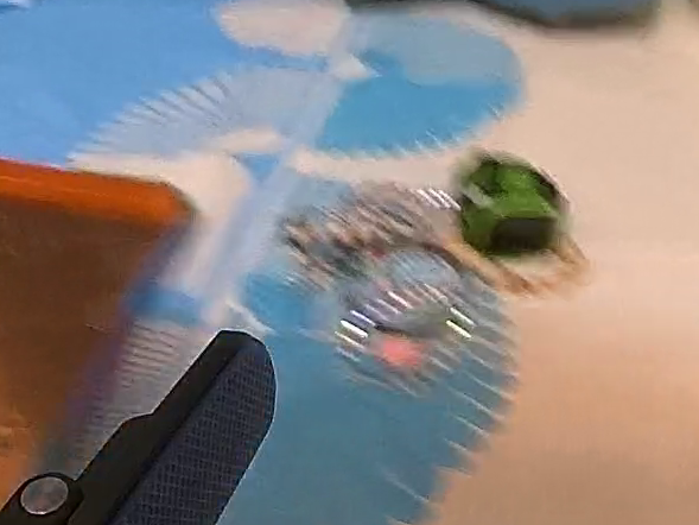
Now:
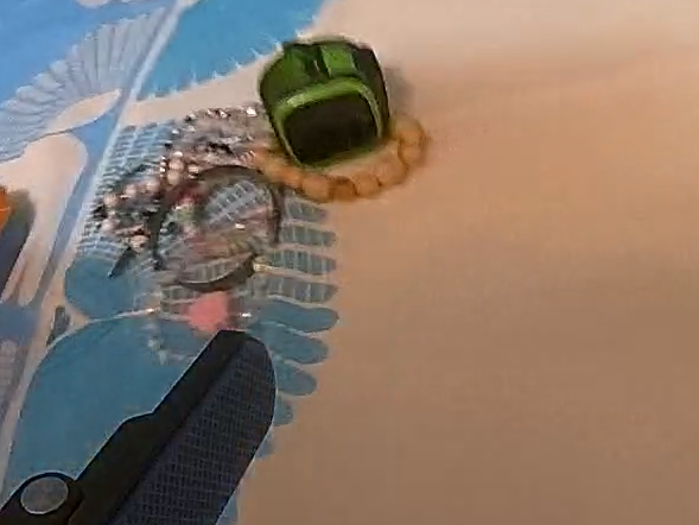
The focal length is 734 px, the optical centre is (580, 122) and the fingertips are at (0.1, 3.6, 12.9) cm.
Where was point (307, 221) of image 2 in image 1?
[489, 303]
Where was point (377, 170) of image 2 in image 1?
[547, 276]
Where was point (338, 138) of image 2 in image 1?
[516, 242]
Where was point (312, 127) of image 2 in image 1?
[506, 231]
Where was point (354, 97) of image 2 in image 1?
[549, 219]
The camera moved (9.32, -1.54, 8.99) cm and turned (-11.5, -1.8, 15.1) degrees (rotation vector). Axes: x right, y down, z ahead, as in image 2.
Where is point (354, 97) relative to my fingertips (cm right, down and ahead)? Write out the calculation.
In image 1: (549, 219)
Lens distortion: small
Without the rotation = (549, 219) rotated by (11.5, 1.8, -15.1) degrees = (579, 74)
Parallax in x = 579 - 354 = 225 px
Pixels from centre = 579 - 580 = -1 px
Depth = (focal length · move right - pixels from centre · move ahead) / parallax = (734 · 9.32 - (-1) · 8.99) / 225 = (6840.88 - (-8.99)) / 225 = 6849.87 / 225 = 30.4 cm
Right of the camera ≈ -9.7 cm
Down from the camera ≈ -1.1 cm
Offset = (right, down, depth) - fingertips = (-9.7, -1.1, 30.4) - (0.1, 3.6, 12.9) = (-9.8, -4.7, 17.5) cm
Is that point where the fingertips would close? no
